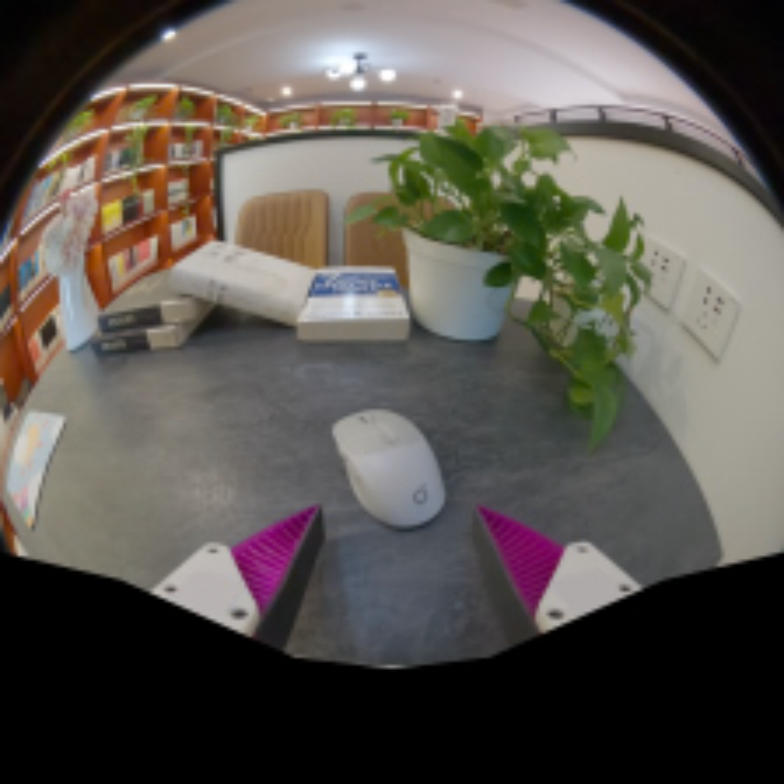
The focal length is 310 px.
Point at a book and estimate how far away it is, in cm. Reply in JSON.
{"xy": [344, 302], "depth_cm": 40.0}
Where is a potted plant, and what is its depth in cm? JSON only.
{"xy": [477, 215], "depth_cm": 25.1}
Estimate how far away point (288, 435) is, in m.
0.258
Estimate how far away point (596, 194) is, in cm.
38.0
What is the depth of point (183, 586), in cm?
6.4
